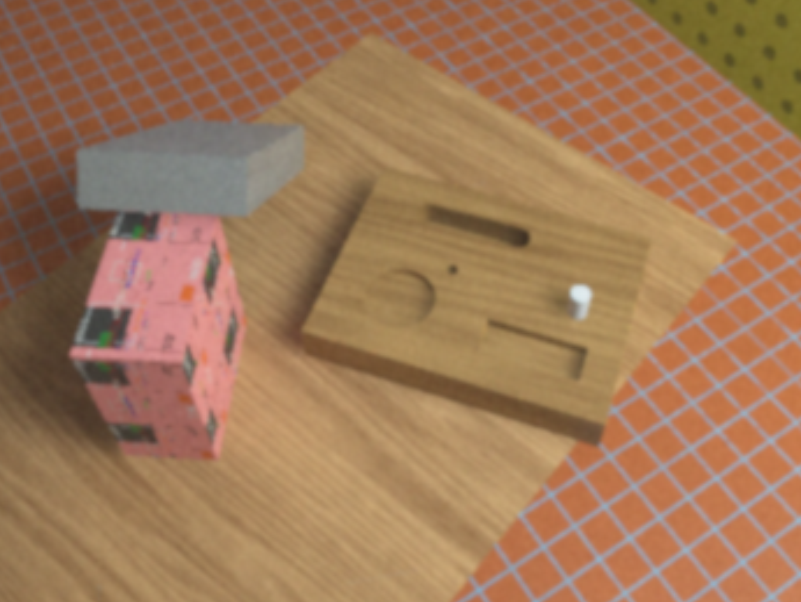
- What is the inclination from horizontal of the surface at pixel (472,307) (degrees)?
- 0°
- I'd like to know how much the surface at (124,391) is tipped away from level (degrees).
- 90°
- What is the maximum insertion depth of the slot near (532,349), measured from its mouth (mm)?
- 7 mm
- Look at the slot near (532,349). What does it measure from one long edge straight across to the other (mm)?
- 20 mm
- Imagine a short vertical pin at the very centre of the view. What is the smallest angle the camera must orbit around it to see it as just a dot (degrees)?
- 34°
